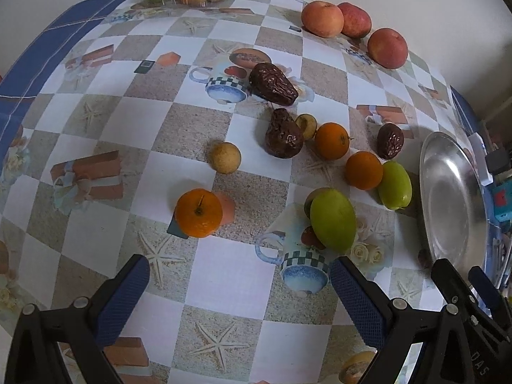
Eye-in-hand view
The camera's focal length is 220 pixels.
Q1. Judging by the image, how wide do you think the small yellow fruit @ (x=225, y=154) is? Report lengths in centimetres.
A1. about 2.5 centimetres

Q2. Checking: how far is the small yellow fruit @ (x=225, y=154) from the orange @ (x=363, y=167)? Report lengths in centimetres.
A2. about 12.6 centimetres

Q3. Depth to the green mango @ (x=395, y=188), please. Report lengths in centimetres.
A3. about 17.5 centimetres

